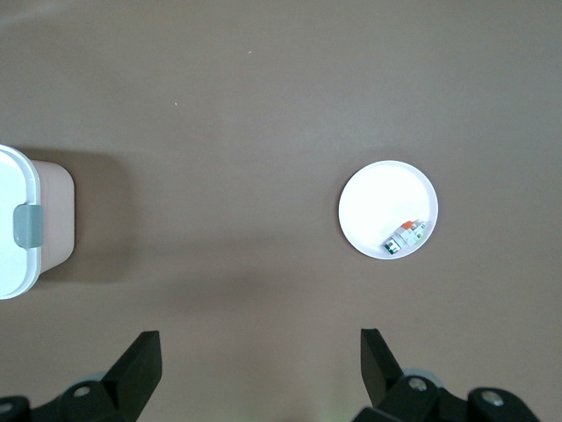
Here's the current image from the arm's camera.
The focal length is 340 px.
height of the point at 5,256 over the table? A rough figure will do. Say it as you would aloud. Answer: Sixteen centimetres.
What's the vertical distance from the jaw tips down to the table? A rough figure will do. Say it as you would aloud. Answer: Forty-nine centimetres.
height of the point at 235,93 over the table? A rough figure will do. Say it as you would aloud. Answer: Zero centimetres.
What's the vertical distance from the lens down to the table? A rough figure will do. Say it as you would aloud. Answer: Sixty-five centimetres.
